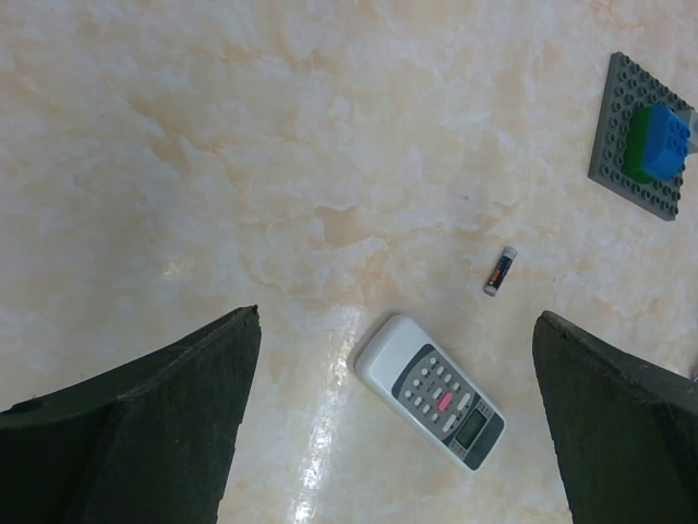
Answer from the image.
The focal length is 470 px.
<question>How much is the distance from the table at <140, 131> to the grey plate at <620, 121> in inches? Reply in plain English.</question>
<answer>I get 16.0 in.</answer>
<question>Now find how far the battery at <500, 270> is from the blue block at <665, 141>. (in inches) Reply in plain English.</question>
<answer>Roughly 7.7 in in a straight line.</answer>
<question>For this image, determine the depth of the surface at <480, 408>. (in inches) Reply in plain English.</question>
<answer>I'd say 13.6 in.</answer>
<question>Let me know the depth of the grey plate at <620, 121>. (in inches) Reply in plain English.</question>
<answer>16.6 in, roughly.</answer>
<question>How far would I have to move to get from the surface at <167, 370> to the surface at <32, 49> in a straight line in inches? Reply in plain English.</question>
<answer>Around 9.4 in.</answer>
<question>Estimate how far the surface at <480, 408> lies from the surface at <656, 174> in the physical scene. (in inches) Reply in plain English.</question>
<answer>Just about 10.6 in.</answer>
